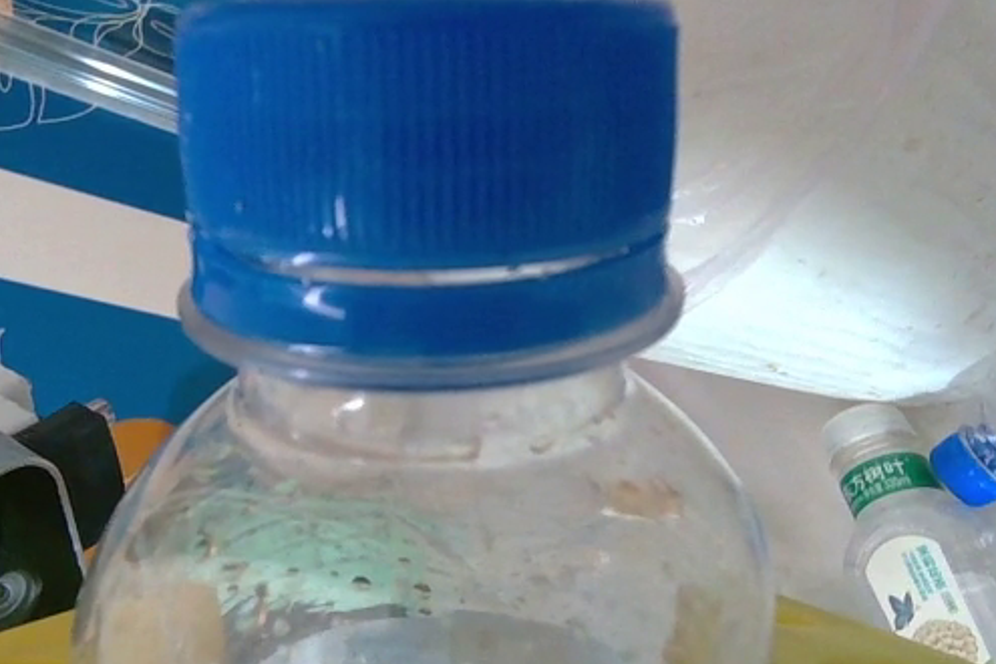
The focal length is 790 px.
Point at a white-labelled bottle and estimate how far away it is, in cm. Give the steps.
Position in the image: (924, 564)
Opposite edges: (867, 599), (981, 527)
Size in pixels = √((981 - 867)² + (599 - 527)²) = 135 px
Physical size ≈ 5.5 cm
Distance from the camera = focal length · physical size / size in pixels = 790 · 5.5 / 135 = 32.2 cm
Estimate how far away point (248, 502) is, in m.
0.062
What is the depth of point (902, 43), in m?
0.196
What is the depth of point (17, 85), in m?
0.776
